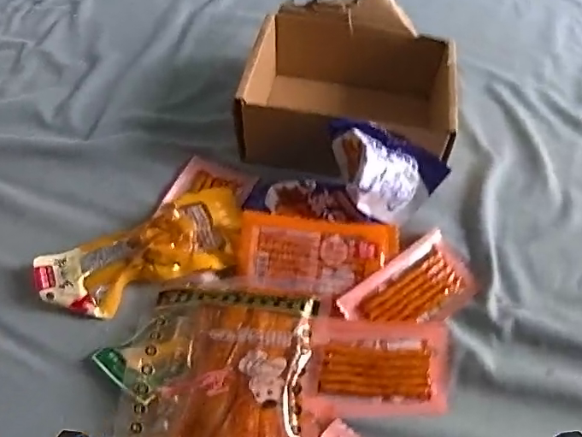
With the camera turned upside down around its lens axis, which side of the yellow packet near (x=191, y=235) would the orange packet near (x=290, y=255) be on, right or left? Answer: Left.
Does hugging the left side of the frame give more or less clearance from the yellow packet near (x=191, y=235) than hugging the right side? Answer: Less.
